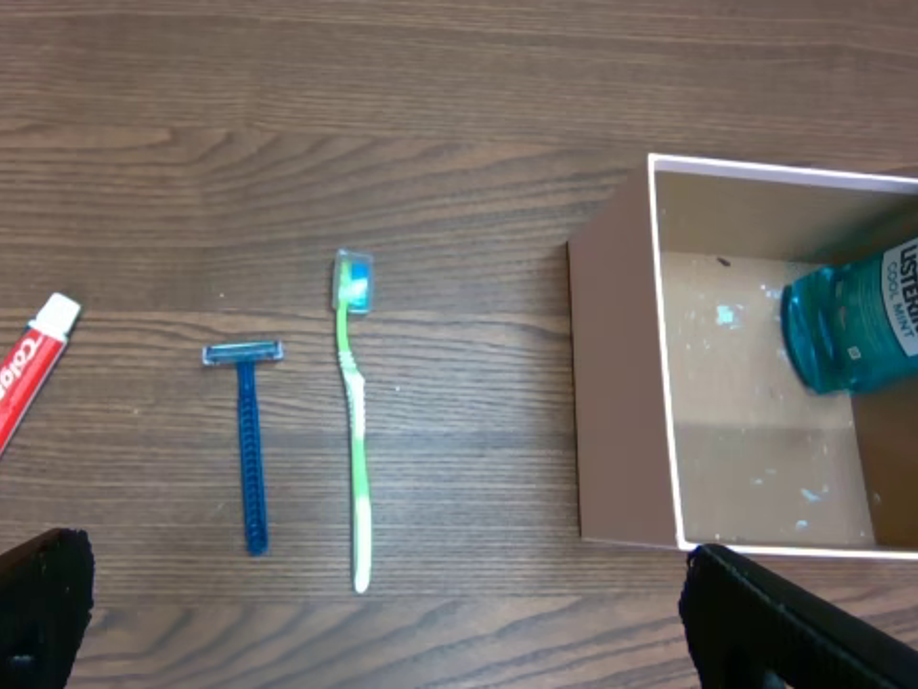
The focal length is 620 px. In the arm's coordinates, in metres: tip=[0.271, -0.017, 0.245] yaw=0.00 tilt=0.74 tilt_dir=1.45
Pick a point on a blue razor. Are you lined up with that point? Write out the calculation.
Blue razor: pixel (240, 353)
Going straight down, the gripper lands at: (329, 536)
Offset right in the picture ≈ -0.053 m
Offset up in the picture ≈ 0.096 m
Picture right, in the arm's axes = (cos(yaw), sin(yaw)) = (cos(0.00), sin(0.00)) = (1.000, 0.000)
Picture up, in the arm's axes = (-sin(yaw), cos(yaw)) = (0.000, 1.000)
Move = offset right × picture right + offset up × picture up = -0.053 × (1.000, 0.000) + 0.096 × (0.000, 1.000) = (-0.053, 0.096) m
New position = tip + move = (0.271, -0.017) + (-0.053, 0.096) = (0.218, 0.079) m
Distance to move = √((-0.053)² + 0.096²) = 0.110 m
Lined up (within 0.02 m)? 0.110 ≥ 0.02, so no
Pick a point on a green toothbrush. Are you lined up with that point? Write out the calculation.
Green toothbrush: pixel (354, 265)
Going straight down, the gripper lands at: (329, 536)
Offset right in the picture ≈ 0.008 m
Offset up in the picture ≈ 0.154 m
Picture right, in the arm's axes = (cos(yaw), sin(yaw)) = (cos(0.00), sin(0.00)) = (1.000, 0.000)
Picture up, in the arm's axes = (-sin(yaw), cos(yaw)) = (0.000, 1.000)
Move = offset right × picture right + offset up × picture up = 0.008 × (1.000, 0.000) + 0.154 × (0.000, 1.000) = (0.008, 0.154) m
New position = tip + move = (0.271, -0.017) + (0.008, 0.154) = (0.279, 0.137) m
Distance to move = √(0.008² + 0.154²) = 0.154 m
Lined up (within 0.02 m)? 0.154 ≥ 0.02, so no
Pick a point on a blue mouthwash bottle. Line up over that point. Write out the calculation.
Blue mouthwash bottle: pixel (886, 314)
Going straight down, the gripper lands at: (329, 536)
Offset right in the picture ≈ 0.287 m
Offset up in the picture ≈ 0.116 m
Picture right, in the arm's axes = (cos(yaw), sin(yaw)) = (cos(0.00), sin(0.00)) = (1.000, 0.000)
Picture up, in the arm's axes = (-sin(yaw), cos(yaw)) = (0.000, 1.000)
Move = offset right × picture right + offset up × picture up = 0.287 × (1.000, 0.000) + 0.116 × (0.000, 1.000) = (0.287, 0.116) m
New position = tip + move = (0.271, -0.017) + (0.287, 0.116) = (0.558, 0.099) m
Distance to move = √(0.287² + 0.116²) = 0.310 m
Already lined up (within 0.02 m)? 0.310 ≥ 0.02, so no
